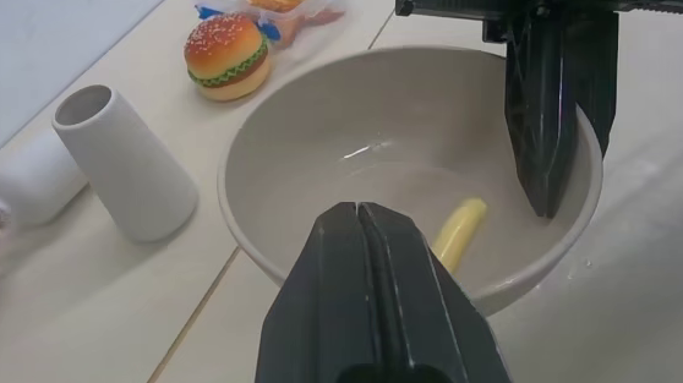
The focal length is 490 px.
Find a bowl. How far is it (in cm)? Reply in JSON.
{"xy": [399, 129], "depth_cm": 23.7}
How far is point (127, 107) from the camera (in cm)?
37.5
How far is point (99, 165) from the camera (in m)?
0.368
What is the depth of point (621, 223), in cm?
35.0
